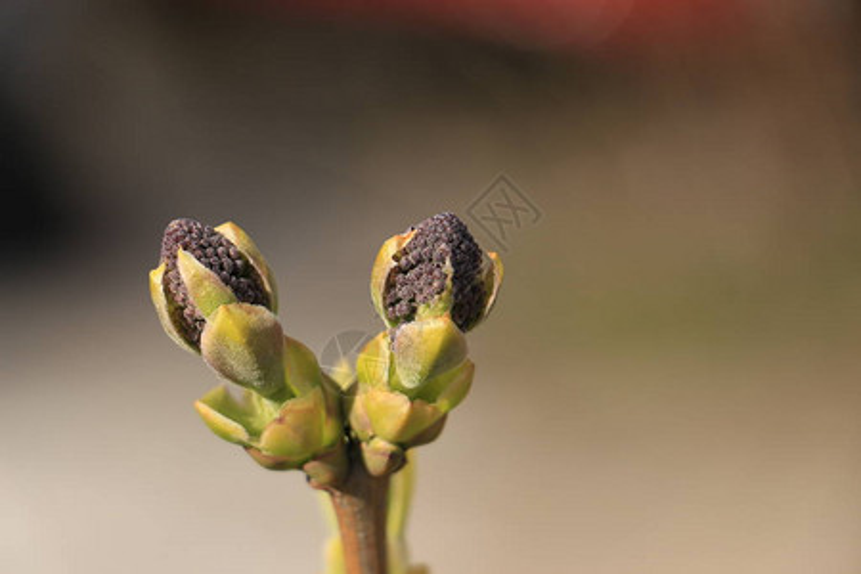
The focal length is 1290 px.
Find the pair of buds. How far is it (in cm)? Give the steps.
Pixel: (291, 375)
Edges: (165, 330), (463, 353)
Size in pixels = sqrt((463 - 165)**2 + (353 - 330)**2) = 299 px
True size ~ 2.4 cm
Depth = focal length * true size / size in pixels = 1290 * 2.4 / 299 = 10.4 cm
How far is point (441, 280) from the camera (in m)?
0.101
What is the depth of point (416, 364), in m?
0.102
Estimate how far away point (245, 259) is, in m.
0.104
